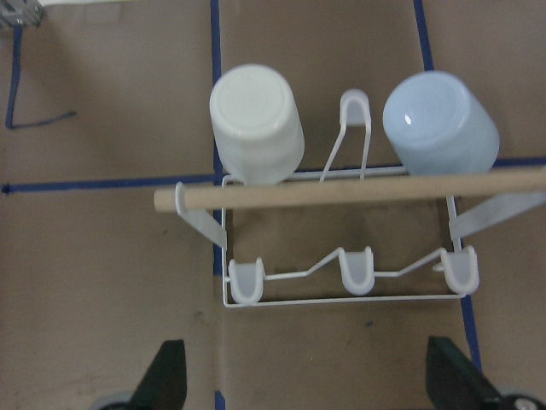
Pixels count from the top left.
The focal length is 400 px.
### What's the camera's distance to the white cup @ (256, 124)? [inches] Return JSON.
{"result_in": 10.4}

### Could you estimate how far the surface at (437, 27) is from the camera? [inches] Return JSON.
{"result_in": 17.8}

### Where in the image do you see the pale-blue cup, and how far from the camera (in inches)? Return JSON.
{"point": [441, 133], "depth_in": 10.3}

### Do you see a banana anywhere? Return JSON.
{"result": false}

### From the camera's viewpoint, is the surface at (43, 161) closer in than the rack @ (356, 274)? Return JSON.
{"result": false}

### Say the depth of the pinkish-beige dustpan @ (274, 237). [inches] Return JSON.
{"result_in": null}

